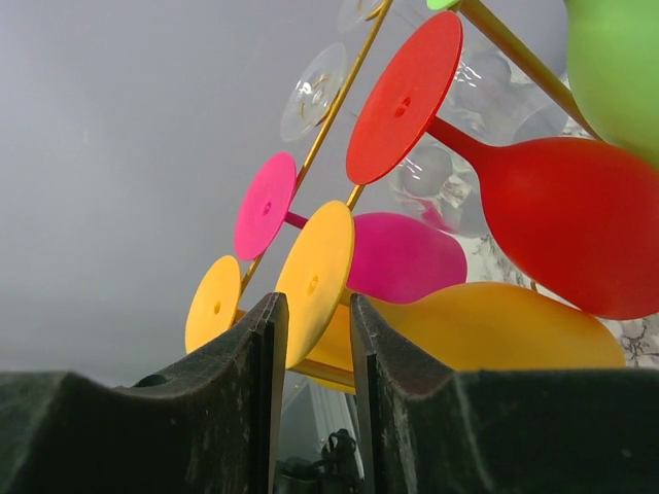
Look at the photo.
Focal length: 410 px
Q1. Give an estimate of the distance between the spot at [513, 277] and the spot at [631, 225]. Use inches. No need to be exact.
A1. 13 inches

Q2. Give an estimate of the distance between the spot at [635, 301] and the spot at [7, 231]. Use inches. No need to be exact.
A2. 29 inches

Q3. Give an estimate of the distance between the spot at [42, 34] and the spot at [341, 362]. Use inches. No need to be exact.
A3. 20 inches

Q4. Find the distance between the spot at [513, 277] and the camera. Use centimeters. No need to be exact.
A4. 50 centimeters

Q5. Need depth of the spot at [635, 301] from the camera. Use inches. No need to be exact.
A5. 8 inches

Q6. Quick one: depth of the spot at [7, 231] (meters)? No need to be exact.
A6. 0.57 meters

